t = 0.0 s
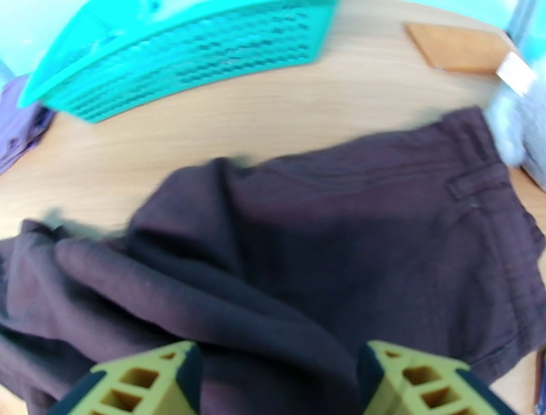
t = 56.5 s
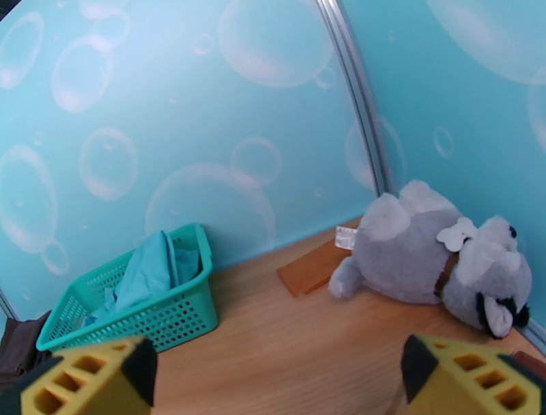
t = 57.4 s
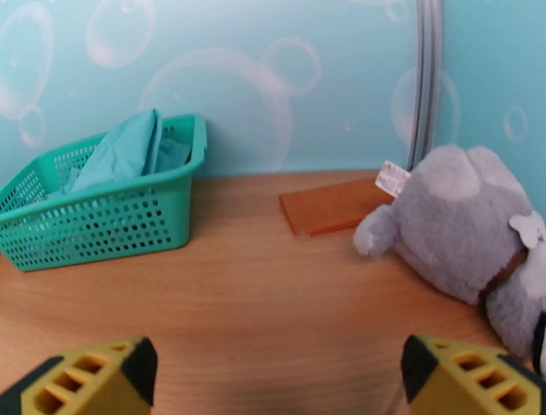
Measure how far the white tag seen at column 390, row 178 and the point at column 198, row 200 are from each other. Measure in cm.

Approx. 27.3 cm.

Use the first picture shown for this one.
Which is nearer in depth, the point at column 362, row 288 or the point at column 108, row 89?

The point at column 362, row 288.

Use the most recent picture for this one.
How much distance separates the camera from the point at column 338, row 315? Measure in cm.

Approx. 23.2 cm.

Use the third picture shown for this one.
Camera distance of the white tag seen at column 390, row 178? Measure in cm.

Approx. 24.6 cm.

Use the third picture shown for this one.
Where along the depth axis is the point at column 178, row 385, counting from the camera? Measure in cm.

Approx. 17.5 cm.

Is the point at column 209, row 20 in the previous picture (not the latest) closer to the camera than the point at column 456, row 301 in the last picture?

No.

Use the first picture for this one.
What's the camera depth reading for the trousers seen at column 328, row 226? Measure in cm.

Approx. 18.2 cm.

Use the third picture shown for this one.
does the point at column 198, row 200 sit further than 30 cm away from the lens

Yes.

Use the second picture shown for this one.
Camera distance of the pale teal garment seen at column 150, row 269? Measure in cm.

Approx. 41.5 cm.

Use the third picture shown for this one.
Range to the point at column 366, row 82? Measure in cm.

Approx. 44.0 cm.

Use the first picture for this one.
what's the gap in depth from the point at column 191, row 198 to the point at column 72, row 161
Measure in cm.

Approx. 7.9 cm.

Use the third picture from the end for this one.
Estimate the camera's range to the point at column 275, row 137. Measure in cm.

Approx. 23.2 cm.

